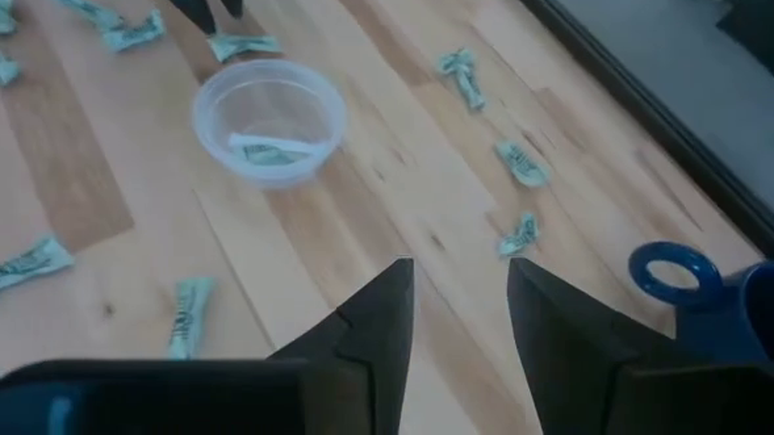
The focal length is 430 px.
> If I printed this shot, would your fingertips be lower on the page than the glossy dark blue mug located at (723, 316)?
No.
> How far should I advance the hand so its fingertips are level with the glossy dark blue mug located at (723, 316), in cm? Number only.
16.5
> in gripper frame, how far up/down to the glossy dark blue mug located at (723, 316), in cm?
13.1 down
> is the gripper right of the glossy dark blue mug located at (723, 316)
No.
